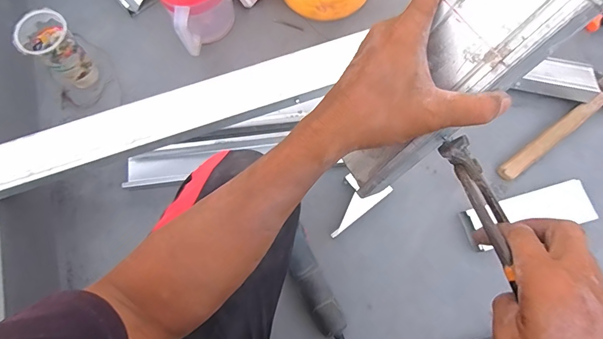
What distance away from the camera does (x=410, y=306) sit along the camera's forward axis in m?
0.670

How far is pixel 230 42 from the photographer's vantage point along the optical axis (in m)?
0.819

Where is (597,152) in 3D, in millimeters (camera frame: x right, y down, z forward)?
(580, -33, 762)

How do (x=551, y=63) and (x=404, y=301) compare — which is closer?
(x=404, y=301)

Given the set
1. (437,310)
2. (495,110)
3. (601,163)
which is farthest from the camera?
(601,163)

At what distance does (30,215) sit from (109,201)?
12.8cm

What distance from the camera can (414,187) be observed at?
722mm

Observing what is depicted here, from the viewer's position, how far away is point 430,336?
65.3 centimetres

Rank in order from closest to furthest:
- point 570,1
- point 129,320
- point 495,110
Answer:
point 570,1 < point 495,110 < point 129,320

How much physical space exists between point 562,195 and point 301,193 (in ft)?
2.079

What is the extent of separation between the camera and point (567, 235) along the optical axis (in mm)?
276

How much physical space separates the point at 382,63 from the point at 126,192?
0.614 m

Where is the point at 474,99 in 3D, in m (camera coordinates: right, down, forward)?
(0.118, -0.048, 0.261)

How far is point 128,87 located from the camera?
30.99 inches

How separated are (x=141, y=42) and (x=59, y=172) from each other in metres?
0.371

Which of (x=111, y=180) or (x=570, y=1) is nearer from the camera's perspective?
(x=570, y=1)

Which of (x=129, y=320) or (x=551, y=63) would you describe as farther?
(x=551, y=63)

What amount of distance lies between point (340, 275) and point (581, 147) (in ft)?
1.777

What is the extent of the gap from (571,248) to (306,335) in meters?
0.494

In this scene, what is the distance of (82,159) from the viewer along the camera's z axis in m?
0.568

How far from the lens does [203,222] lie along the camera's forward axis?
0.989 feet

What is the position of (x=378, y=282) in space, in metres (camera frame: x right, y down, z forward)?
(0.140, 0.208, 0.694)

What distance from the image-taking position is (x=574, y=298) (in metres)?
0.231
